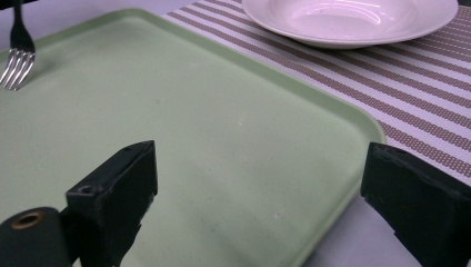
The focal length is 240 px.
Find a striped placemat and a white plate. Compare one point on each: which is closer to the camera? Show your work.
Striped placemat: at (404, 80), depth ≈ 21.0 cm
White plate: at (342, 25), depth ≈ 27.2 cm
Compare the depths: 21.0 < 27.2
Closer: striped placemat
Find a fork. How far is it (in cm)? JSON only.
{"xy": [21, 53], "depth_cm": 25.9}
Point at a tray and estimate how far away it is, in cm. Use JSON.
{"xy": [262, 141], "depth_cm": 17.3}
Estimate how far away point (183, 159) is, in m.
0.17
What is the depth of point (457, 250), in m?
0.06
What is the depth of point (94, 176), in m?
0.07
